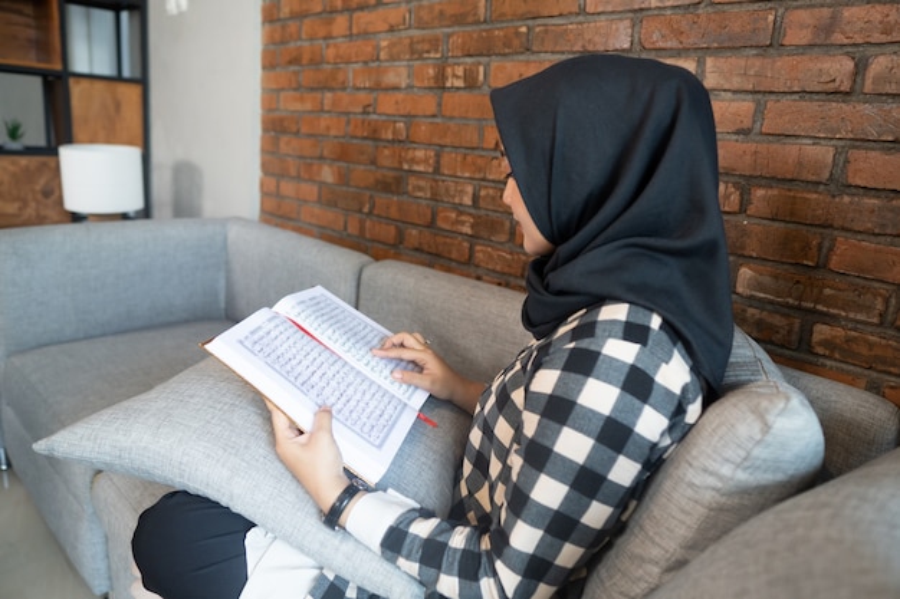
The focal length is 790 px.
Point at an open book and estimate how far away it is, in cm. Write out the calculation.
Position in the image: (327, 372)
Edges: (252, 315), (404, 435)
Apparent size = √((404 − 252)² + (435 − 315)²) = 194 px
Real size ≈ 22.7 cm
Distance = focal length × real size ÷ apparent size = 790 × 22.7 ÷ 194 = 92.4 cm
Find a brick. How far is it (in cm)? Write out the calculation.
Position in the image: (813, 293)
Edges: (736, 279), (886, 306)
Apparent size = √((886 − 736)² + (306 − 279)²) = 152 px
Real size ≈ 19.3 cm
Distance = focal length × real size ÷ apparent size = 790 × 19.3 ÷ 152 = 100.3 cm
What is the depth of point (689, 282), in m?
0.73
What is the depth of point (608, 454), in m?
0.68
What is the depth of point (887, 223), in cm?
93.0
